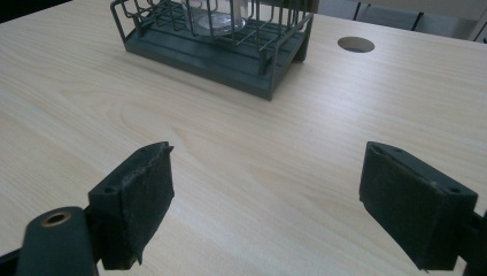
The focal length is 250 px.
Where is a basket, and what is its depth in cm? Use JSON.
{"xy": [230, 54], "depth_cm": 28.9}
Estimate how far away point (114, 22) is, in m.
0.422
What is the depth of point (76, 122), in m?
0.249
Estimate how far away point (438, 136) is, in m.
0.226
